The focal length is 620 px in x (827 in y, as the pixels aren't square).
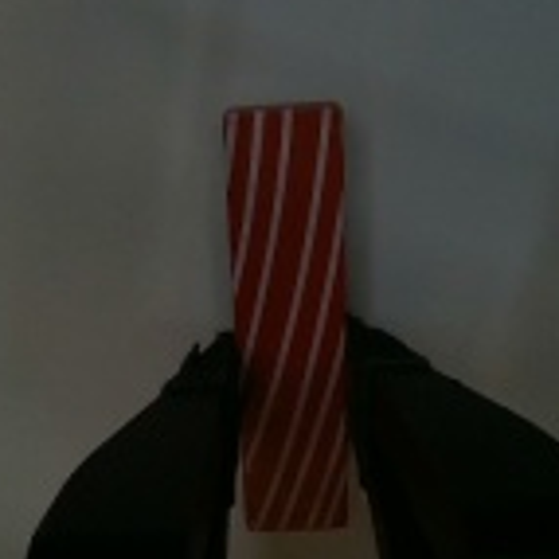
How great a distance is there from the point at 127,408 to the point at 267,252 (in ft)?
0.179

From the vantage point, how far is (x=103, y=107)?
142 mm

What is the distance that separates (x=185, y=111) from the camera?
0.140 m

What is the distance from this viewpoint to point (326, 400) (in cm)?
13.4

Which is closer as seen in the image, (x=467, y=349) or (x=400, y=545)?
(x=400, y=545)

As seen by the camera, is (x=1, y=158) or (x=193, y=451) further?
(x=1, y=158)

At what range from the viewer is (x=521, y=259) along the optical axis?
0.461ft

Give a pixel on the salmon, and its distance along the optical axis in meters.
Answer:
(291, 306), 0.130 meters

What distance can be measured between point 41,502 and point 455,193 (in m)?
0.123

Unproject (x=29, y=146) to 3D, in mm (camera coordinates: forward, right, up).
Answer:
(145, -60, 24)

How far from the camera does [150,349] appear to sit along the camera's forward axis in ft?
0.501

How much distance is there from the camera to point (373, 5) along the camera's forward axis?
13.2 cm

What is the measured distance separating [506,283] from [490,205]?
0.047 ft

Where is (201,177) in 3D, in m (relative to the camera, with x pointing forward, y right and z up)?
(0.143, -0.018, 0.018)

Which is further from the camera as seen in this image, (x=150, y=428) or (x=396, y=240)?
(x=396, y=240)

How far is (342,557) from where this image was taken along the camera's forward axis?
15.7 cm

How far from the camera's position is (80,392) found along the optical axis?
0.515ft

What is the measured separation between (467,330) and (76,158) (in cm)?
9.7
